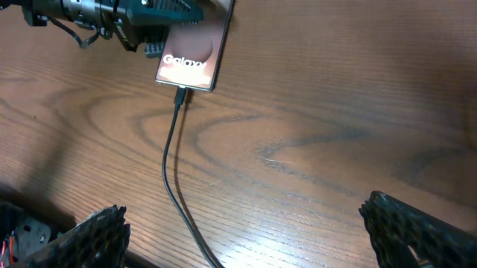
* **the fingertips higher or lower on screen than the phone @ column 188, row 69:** lower
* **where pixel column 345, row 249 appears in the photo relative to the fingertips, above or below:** below
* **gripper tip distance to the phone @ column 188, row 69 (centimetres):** 27.2
